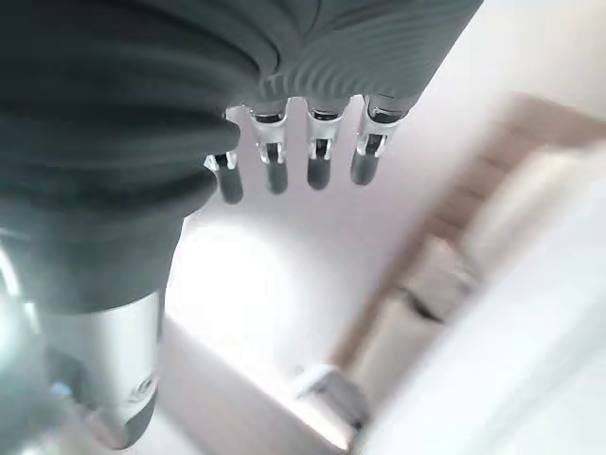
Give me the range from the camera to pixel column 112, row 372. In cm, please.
8.1 centimetres

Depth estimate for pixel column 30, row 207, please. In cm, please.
4.8 centimetres

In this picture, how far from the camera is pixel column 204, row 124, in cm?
6.7 centimetres

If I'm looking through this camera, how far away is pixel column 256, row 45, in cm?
6.4 centimetres

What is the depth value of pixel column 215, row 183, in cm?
7.8 centimetres

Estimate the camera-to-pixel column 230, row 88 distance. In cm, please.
6.8 centimetres

